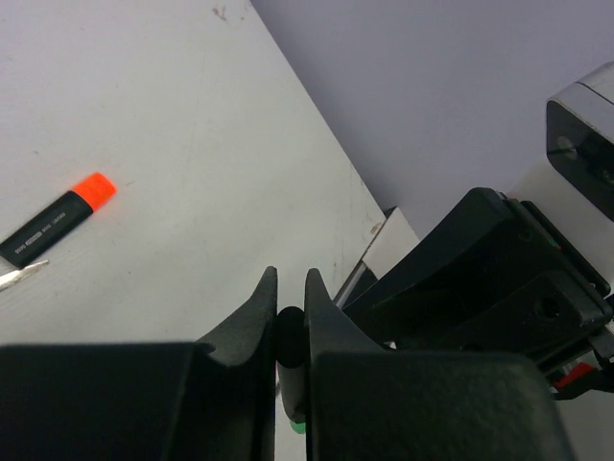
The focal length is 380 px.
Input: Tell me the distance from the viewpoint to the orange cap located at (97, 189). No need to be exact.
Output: Approx. 34 centimetres
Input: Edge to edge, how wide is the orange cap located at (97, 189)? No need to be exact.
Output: Approx. 3 centimetres
